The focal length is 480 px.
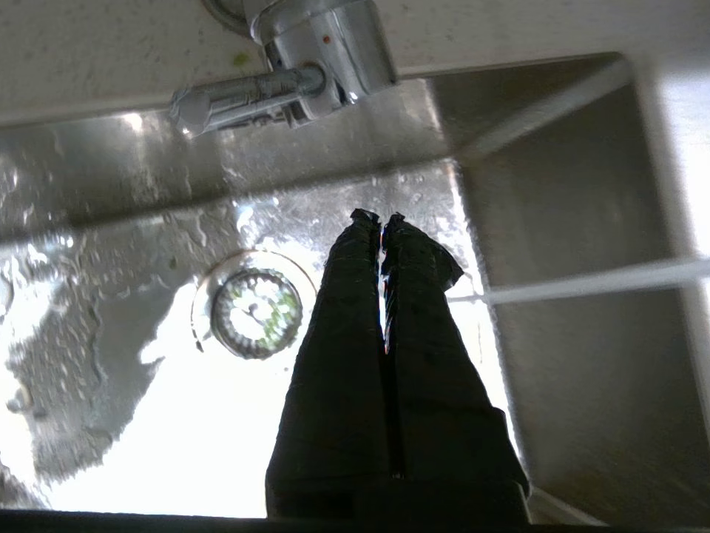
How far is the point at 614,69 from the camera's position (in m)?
0.325

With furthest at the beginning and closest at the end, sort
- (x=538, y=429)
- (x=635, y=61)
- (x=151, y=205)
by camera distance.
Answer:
(x=538, y=429) > (x=151, y=205) > (x=635, y=61)

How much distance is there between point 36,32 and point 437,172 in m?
0.365

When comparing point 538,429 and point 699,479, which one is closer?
point 699,479

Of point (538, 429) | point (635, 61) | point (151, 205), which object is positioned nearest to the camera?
point (635, 61)

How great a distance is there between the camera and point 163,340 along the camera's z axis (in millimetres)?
408

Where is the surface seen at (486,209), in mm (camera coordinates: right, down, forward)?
(126, -54, 471)

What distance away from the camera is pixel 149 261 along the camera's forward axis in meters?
0.405

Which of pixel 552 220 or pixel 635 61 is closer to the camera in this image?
pixel 635 61

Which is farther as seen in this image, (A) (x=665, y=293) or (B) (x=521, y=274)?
(B) (x=521, y=274)

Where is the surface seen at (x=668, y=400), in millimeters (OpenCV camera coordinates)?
(229, 98, 360)

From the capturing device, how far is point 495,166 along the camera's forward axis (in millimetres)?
447

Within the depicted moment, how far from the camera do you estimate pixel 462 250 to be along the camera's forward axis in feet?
1.646

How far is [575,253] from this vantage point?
39.6 centimetres

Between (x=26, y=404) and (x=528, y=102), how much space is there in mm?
454

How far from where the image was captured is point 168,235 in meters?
0.411

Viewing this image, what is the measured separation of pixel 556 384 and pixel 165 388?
35.2 cm

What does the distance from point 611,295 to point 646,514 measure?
185mm

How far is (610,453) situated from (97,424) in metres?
0.433

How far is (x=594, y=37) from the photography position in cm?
30.5

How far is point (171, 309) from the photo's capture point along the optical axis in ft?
1.349

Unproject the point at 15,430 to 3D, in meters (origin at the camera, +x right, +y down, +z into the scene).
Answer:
(-0.270, 0.130, 0.364)

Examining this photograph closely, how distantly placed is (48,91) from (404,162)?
319mm
